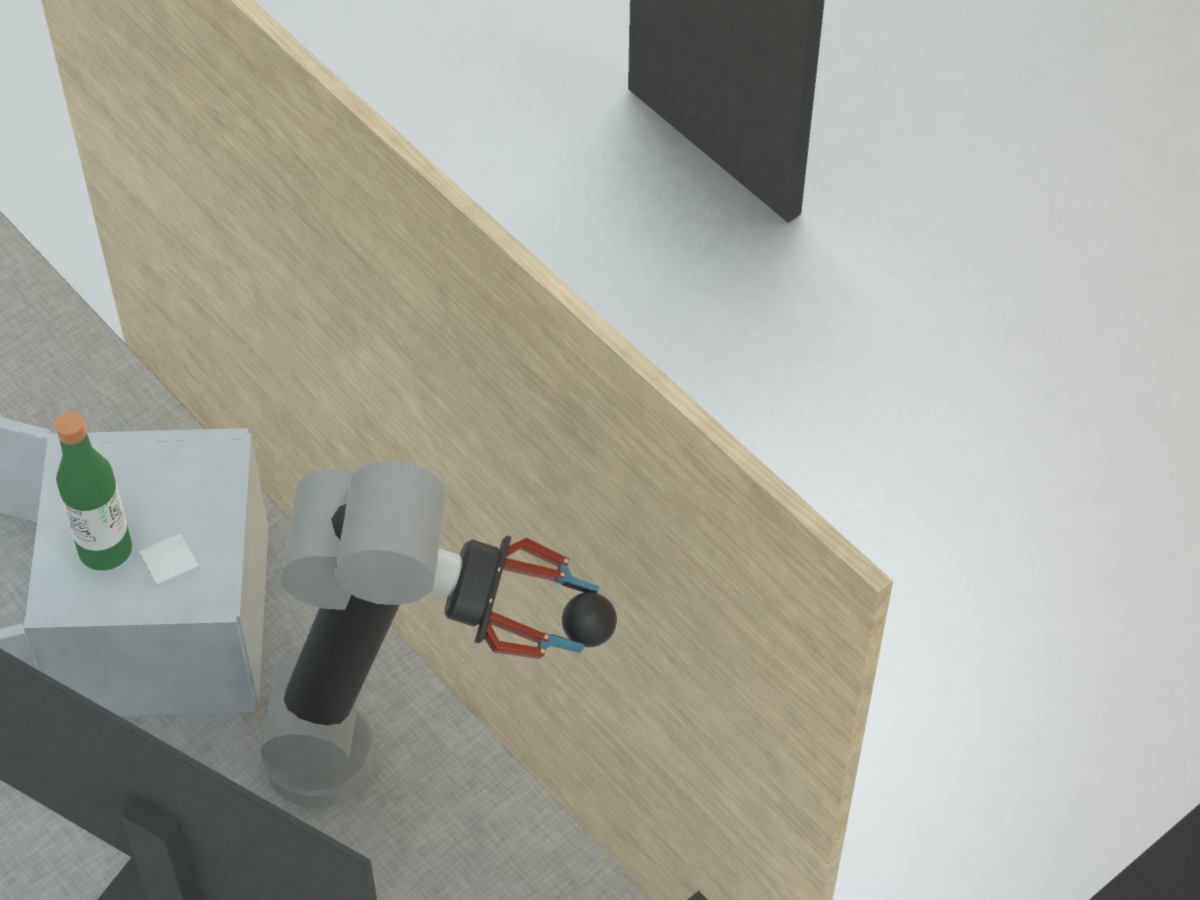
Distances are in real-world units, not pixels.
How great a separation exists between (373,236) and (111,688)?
595 mm

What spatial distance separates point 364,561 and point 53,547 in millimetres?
532

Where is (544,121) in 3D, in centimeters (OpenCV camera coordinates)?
(-9.6, -57.0, 416.3)

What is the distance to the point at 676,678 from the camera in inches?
108.76

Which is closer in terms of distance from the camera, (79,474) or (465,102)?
(79,474)

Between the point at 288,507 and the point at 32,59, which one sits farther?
the point at 32,59

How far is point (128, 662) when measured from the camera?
2.67 metres

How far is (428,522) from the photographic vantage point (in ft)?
7.62

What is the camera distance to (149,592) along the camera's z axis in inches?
103.69

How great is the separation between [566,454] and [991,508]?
1204 millimetres

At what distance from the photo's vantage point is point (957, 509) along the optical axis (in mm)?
3679

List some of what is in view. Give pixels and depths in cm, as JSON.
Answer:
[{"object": "bottle", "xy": [90, 498], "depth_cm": 254.2}, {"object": "ball", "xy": [589, 619], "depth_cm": 242.4}]

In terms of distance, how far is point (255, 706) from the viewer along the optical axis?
9.078 feet

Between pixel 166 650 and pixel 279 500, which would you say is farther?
pixel 279 500

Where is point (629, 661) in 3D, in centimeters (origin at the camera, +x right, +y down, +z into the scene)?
(3.5, 25.1, 285.1)

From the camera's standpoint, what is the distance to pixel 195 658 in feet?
8.75

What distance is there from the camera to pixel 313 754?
261.2 cm

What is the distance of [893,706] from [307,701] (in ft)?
3.86
